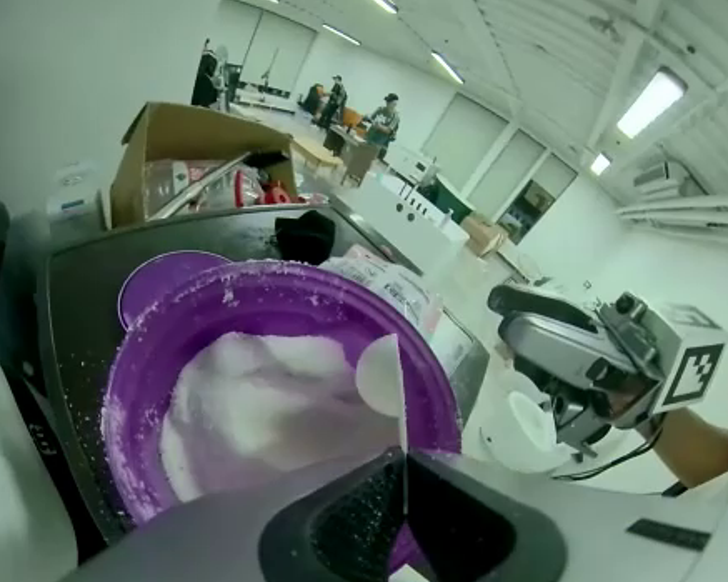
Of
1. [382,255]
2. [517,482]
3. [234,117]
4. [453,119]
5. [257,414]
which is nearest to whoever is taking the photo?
[517,482]

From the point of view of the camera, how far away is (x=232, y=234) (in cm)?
41.6

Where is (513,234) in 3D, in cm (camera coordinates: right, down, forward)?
(305.0, -125.1, 466.3)

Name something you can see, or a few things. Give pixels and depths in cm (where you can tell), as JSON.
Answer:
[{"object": "scoop", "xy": [378, 372], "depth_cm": 12.7}, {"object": "purple tub", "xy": [139, 394]}]

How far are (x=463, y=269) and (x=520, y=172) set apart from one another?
2.712m

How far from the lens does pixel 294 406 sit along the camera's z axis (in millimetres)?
151

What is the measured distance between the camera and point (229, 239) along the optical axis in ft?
1.327

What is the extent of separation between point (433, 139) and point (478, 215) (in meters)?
2.057

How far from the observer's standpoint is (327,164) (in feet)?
11.498

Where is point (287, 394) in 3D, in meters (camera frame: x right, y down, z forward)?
(-0.052, 0.067, 0.156)

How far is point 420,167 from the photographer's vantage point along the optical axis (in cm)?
499.2

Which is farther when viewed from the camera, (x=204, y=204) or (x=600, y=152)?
(x=600, y=152)

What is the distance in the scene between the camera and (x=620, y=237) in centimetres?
331.2

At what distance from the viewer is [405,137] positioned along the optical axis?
5.243 metres

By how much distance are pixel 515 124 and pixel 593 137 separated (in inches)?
87.40

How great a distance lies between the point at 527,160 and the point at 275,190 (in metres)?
5.496

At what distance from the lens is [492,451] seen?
4.702 feet

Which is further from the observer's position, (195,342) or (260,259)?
(260,259)
